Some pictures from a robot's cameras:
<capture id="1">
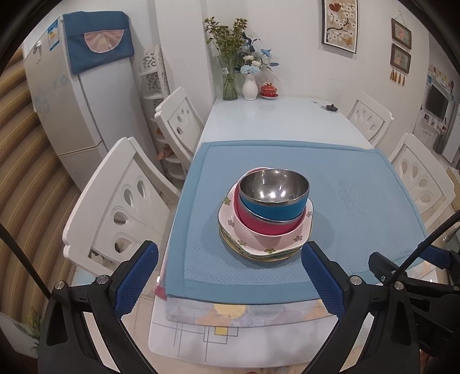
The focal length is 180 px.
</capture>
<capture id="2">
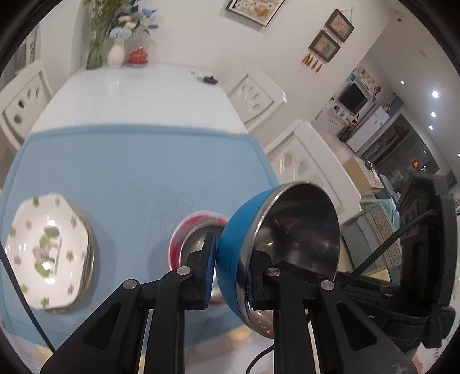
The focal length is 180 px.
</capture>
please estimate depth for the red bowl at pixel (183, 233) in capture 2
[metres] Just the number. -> 0.220
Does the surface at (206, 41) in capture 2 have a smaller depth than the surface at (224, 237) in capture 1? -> No.
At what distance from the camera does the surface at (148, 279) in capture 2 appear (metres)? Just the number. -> 0.225
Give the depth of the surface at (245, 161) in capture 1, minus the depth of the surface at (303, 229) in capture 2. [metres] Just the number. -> 0.360
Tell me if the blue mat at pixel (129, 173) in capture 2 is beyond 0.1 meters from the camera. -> Yes.
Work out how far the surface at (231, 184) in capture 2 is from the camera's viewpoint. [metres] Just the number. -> 0.403
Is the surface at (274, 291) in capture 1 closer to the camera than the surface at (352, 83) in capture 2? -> Yes.
